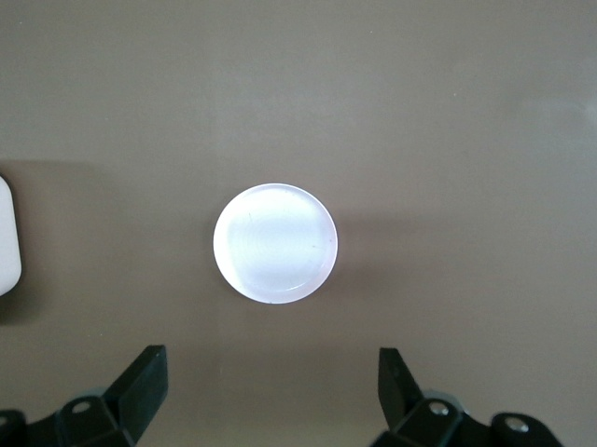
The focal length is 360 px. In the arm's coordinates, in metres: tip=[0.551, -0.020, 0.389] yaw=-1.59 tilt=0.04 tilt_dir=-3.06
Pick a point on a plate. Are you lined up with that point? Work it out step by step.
Plate: at (274, 235)
Going straight down, the gripper lands at: (290, 225)
Error right in the picture ≈ -0.024 m
Error up in the picture ≈ -0.014 m
Picture right, in the arm's axes = (cos(yaw), sin(yaw)) = (cos(-1.59), sin(-1.59)) = (-0.019, -1.000)
Picture up, in the arm's axes = (-sin(yaw), cos(yaw)) = (1.000, -0.019)
Move = error right × picture right + error up × picture up = -0.024 × (-0.019, -1.000) + (-0.014) × (1.000, -0.019) = (-0.014, 0.024) m
Goal = tip + move = (0.551, -0.020) + (-0.014, 0.024) = (0.537, 0.004) m
Length of the move = √((-0.014)² + 0.024²) = 0.028 m
Lined up (within 0.02 m)? 0.028 ≥ 0.02, so no
